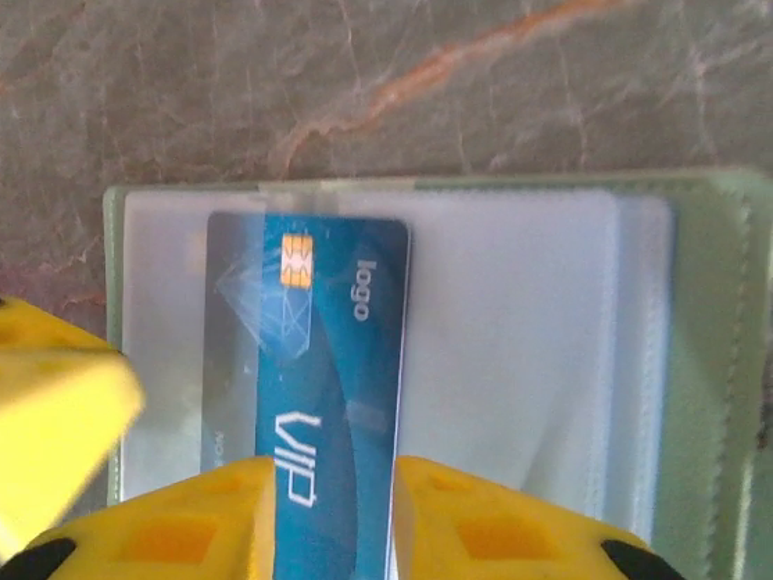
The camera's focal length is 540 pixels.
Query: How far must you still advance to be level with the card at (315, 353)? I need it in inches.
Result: roughly 1.2 in
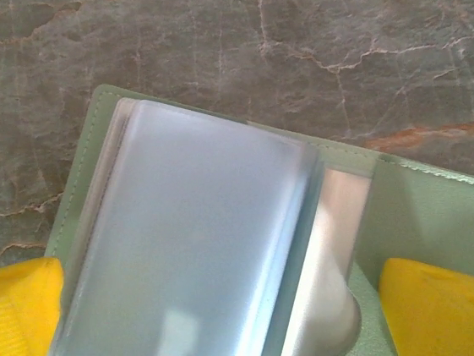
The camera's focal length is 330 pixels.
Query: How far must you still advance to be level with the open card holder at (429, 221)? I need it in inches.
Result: roughly 0.5 in
